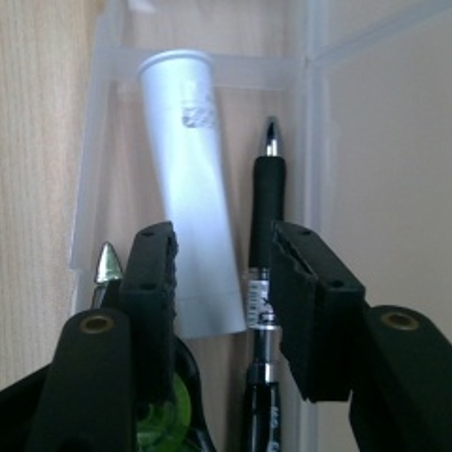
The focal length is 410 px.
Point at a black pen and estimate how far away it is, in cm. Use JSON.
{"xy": [266, 198], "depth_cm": 14.1}
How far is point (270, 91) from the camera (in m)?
0.153
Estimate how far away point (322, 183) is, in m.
0.149
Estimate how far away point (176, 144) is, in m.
0.130
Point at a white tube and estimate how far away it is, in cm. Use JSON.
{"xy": [191, 170], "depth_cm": 13.0}
